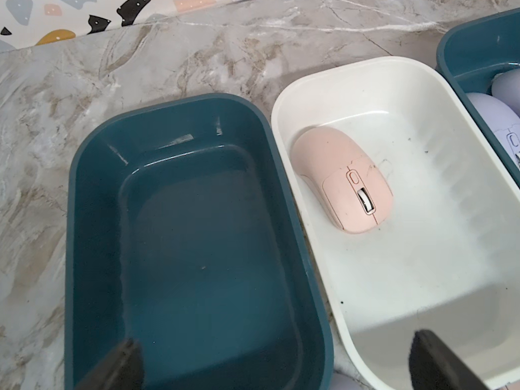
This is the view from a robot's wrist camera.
Check: the white box at (x=445, y=265) lies to the left of the end effector? Answer yes or no.
no

how far till the fingertips are even with the white box at (x=445, y=265)
Roughly is fine.
6in

